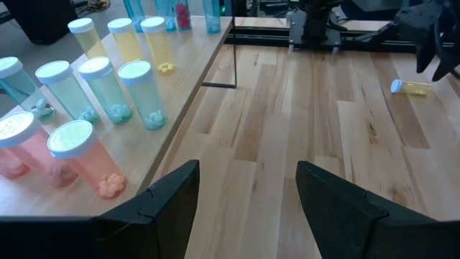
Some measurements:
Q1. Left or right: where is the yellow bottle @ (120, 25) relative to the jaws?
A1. left

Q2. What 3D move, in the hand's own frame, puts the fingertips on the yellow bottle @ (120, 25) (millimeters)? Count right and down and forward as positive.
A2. (-133, -78, 181)

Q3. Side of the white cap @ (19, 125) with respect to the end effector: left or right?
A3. left

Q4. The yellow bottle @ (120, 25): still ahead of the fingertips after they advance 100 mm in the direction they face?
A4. Yes.

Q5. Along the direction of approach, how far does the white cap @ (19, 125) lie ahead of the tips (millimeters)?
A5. 44

